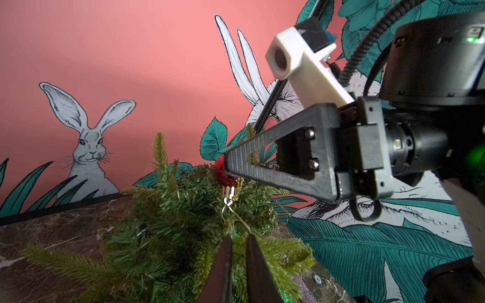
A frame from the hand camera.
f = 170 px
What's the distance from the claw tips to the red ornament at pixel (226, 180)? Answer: Approximately 0.045 m.
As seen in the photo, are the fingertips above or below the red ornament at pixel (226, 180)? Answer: Below.
